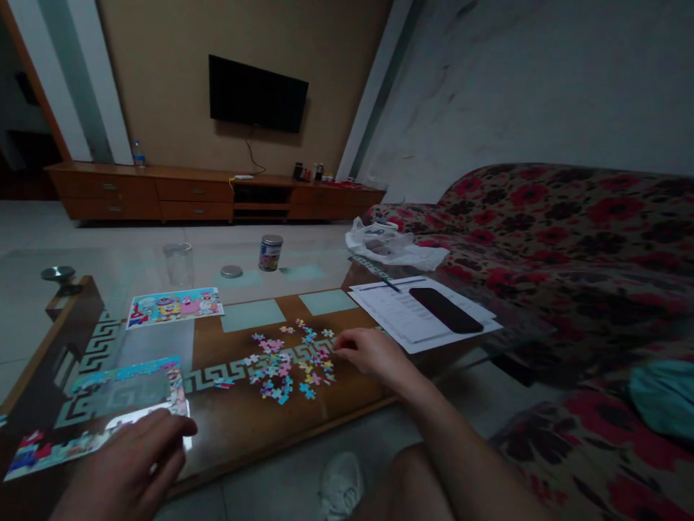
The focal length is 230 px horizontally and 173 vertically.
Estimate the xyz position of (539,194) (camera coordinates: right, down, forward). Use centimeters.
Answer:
(90.9, -43.5, 136.8)

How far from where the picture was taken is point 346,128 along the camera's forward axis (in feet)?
6.698

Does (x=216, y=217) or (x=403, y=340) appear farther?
(x=216, y=217)

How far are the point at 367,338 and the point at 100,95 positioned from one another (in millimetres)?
2001

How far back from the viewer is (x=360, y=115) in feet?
6.498

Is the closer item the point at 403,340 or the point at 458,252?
the point at 403,340

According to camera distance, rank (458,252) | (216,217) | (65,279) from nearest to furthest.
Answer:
(65,279) < (458,252) < (216,217)

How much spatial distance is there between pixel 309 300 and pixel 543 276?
2.669 feet

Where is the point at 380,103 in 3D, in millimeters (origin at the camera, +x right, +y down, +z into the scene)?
(254, -1711, 1940)

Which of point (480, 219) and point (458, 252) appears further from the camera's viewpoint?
point (480, 219)

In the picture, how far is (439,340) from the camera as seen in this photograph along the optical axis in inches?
19.96

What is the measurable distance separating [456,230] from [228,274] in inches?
53.45

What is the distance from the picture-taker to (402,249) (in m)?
0.802

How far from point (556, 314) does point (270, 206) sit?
66.84 inches

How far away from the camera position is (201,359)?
57.2cm

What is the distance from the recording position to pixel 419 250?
0.817 metres

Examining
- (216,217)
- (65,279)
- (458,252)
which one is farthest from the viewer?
(216,217)

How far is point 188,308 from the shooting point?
1.232ft

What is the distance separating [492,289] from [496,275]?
74 mm

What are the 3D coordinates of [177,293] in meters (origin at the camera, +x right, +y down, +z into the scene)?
(-0.342, 0.091, 0.396)

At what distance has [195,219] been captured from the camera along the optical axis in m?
1.445

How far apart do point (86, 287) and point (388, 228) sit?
0.873 m

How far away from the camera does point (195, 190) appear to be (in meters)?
1.314
